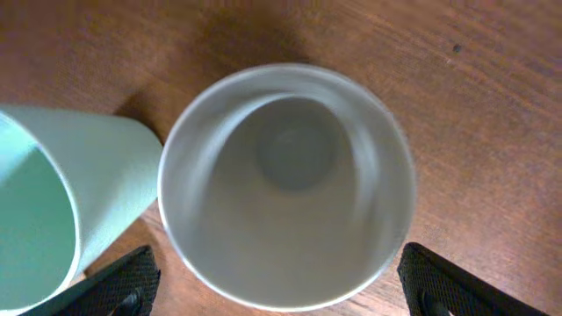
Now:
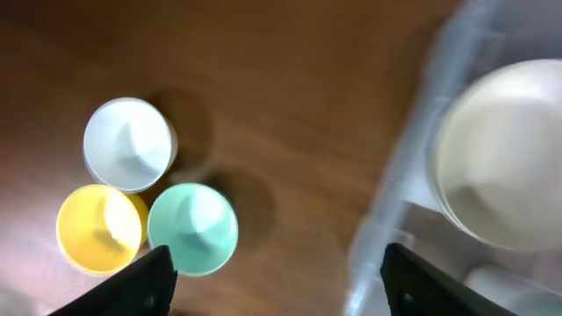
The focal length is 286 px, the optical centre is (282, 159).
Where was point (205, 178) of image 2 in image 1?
out of view
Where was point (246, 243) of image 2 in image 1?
out of view
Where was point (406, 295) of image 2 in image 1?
on the gripper
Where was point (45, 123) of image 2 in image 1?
out of view
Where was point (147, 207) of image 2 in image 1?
out of view
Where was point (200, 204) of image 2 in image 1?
out of view
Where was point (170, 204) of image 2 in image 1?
out of view
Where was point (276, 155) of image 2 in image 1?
out of view
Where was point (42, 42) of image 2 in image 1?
out of view
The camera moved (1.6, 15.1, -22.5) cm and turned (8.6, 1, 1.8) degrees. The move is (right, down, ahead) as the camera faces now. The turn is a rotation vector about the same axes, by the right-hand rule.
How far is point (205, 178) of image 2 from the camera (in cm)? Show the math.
In image 1: out of view, so can't triangulate
Depth by eye ~ 40.9 cm
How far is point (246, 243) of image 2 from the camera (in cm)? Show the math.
In image 1: out of view, so can't triangulate
Depth by eye ~ 40.8 cm
